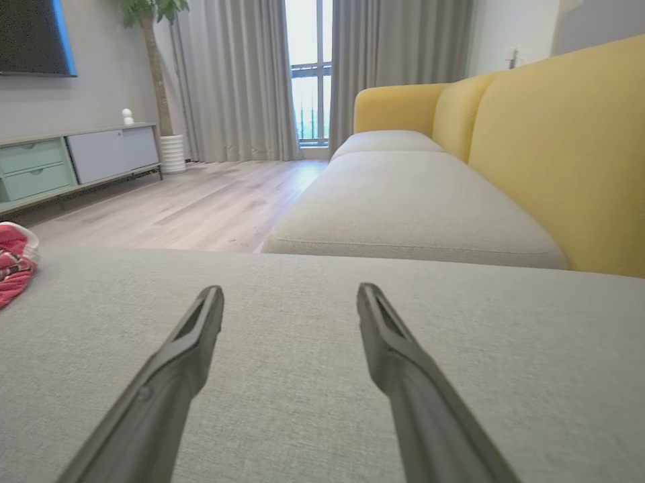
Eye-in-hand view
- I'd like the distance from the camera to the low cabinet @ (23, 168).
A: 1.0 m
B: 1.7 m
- B
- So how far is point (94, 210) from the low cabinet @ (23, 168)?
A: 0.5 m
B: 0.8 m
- A
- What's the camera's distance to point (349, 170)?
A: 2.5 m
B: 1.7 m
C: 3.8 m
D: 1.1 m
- D
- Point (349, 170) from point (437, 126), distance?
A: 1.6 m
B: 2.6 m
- A
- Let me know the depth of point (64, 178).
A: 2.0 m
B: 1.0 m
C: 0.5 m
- A
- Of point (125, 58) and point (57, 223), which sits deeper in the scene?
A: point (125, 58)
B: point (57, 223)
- A
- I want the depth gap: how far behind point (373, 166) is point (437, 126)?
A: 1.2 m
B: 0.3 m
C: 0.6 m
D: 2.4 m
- A
